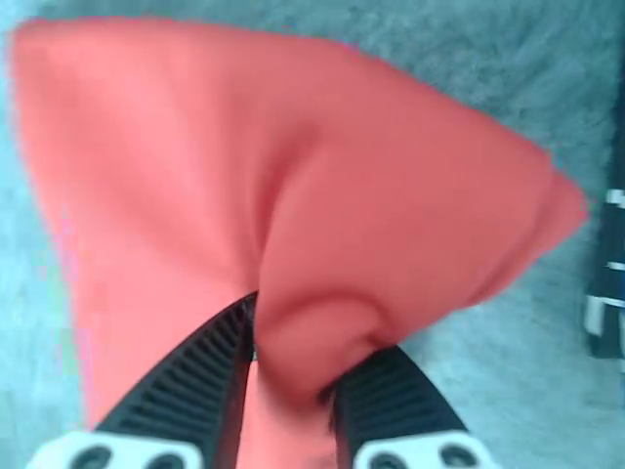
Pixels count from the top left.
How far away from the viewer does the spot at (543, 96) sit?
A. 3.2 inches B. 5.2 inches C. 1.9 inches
B

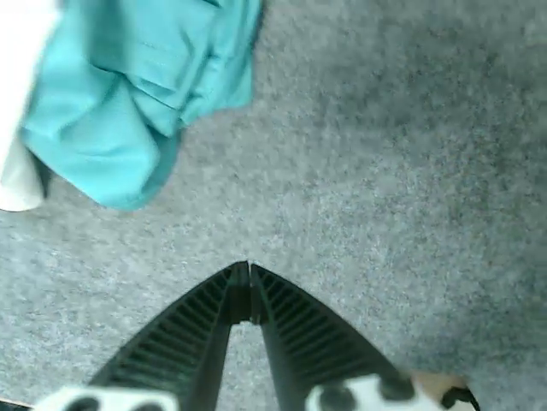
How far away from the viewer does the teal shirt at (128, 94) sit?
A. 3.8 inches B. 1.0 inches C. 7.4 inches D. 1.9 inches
C

